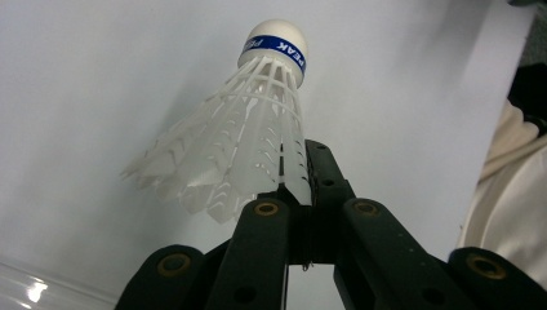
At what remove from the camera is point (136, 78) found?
214 millimetres

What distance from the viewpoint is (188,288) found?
52 millimetres

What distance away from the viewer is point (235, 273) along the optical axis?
0.05 metres

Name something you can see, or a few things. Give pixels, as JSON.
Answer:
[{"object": "white plastic shuttlecock", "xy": [249, 132]}]

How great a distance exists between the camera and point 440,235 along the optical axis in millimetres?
249

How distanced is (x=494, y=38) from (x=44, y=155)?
402 mm

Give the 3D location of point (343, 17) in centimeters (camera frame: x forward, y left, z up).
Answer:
(24.7, -6.2, 12.2)

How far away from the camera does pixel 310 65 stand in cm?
23.8

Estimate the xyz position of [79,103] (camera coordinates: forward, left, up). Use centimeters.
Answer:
(20.5, 14.4, 3.8)

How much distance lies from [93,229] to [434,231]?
0.912 ft

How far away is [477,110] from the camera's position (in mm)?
262

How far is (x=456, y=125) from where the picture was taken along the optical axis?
0.26m

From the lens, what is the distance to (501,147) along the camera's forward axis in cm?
32.9

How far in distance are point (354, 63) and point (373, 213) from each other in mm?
202

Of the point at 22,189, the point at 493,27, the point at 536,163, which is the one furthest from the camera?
the point at 536,163

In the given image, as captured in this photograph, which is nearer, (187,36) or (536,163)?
(187,36)
